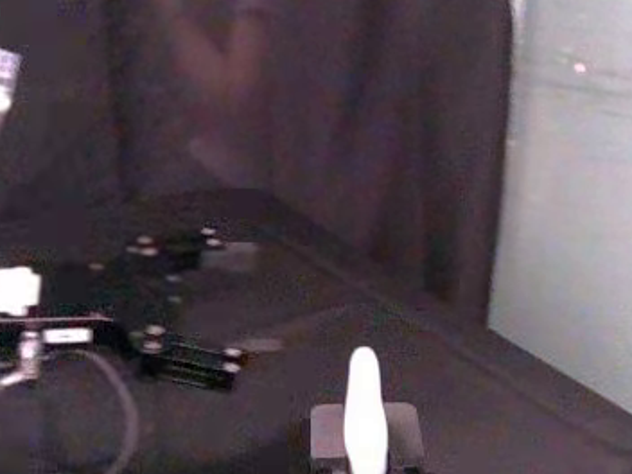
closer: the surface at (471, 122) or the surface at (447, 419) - The surface at (447, 419).
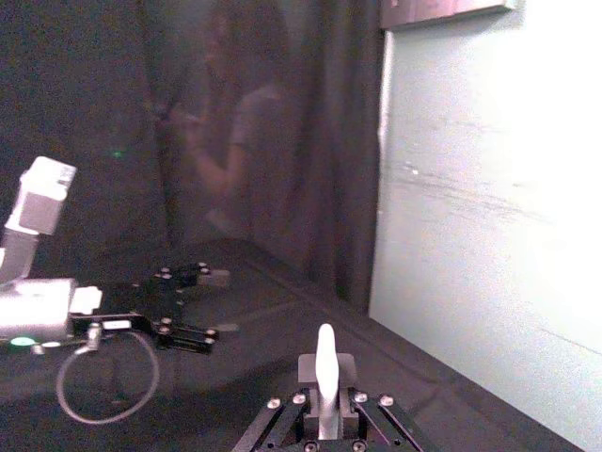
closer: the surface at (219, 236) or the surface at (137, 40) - The surface at (137, 40).
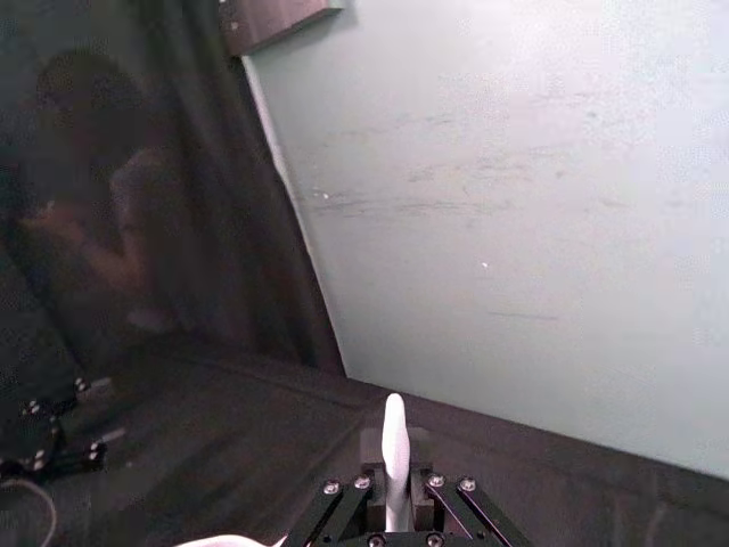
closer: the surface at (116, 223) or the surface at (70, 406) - The surface at (70, 406).
